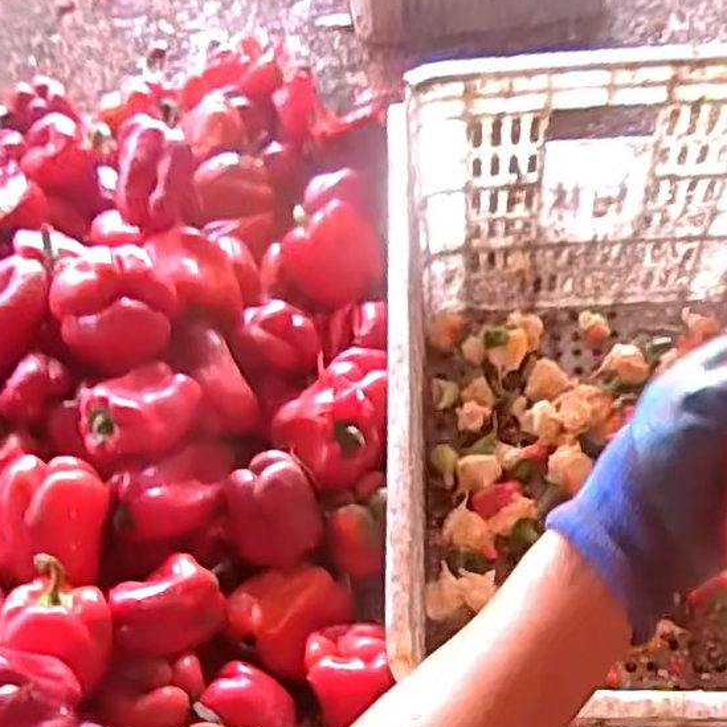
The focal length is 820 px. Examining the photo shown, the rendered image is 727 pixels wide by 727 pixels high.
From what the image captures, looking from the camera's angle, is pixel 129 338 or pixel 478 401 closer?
pixel 129 338

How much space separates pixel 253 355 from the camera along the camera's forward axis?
82.1 cm

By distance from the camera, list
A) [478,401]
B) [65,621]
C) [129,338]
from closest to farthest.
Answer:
1. [65,621]
2. [129,338]
3. [478,401]

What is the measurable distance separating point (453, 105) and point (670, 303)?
33.1cm

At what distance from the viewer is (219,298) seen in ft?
2.651

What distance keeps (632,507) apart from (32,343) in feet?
1.972

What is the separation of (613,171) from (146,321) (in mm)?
432

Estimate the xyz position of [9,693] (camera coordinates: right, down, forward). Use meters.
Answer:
(-0.226, 0.210, 0.496)

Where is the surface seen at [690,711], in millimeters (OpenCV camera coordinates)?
(178, 188, 411)

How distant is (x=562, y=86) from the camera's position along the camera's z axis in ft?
2.395

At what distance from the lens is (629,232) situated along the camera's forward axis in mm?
843

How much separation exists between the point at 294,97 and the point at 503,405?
0.469 meters

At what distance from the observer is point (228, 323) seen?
0.811 metres

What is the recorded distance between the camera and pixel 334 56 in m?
1.214

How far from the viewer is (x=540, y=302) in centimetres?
91.1

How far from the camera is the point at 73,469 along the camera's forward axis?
0.665 meters

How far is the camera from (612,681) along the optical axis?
678mm

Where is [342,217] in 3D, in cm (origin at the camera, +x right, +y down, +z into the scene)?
(-2.0, -13.5, 89.8)

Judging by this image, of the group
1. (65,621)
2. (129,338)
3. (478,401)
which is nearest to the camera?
(65,621)

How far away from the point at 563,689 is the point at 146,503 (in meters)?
0.439

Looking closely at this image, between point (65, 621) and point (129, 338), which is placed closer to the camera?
point (65, 621)

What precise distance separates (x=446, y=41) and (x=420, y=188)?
503 millimetres
